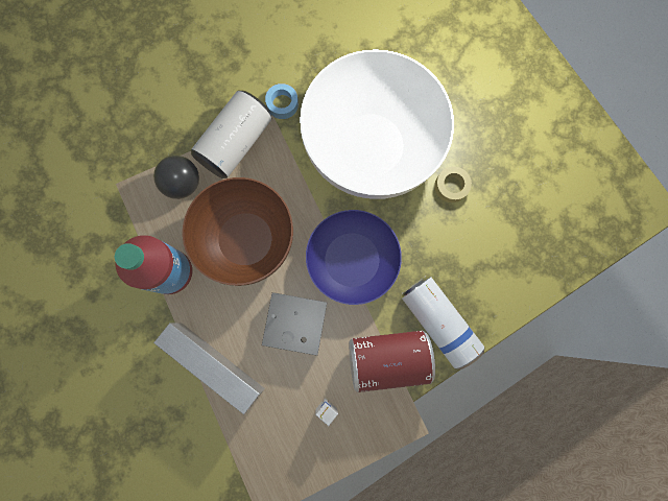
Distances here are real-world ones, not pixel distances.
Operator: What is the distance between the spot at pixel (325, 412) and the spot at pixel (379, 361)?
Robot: 102 millimetres
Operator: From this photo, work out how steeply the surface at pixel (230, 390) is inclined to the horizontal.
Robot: 0 degrees
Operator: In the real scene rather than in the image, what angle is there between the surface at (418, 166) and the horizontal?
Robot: 47 degrees
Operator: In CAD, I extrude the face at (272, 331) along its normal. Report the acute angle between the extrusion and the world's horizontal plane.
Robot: 90 degrees
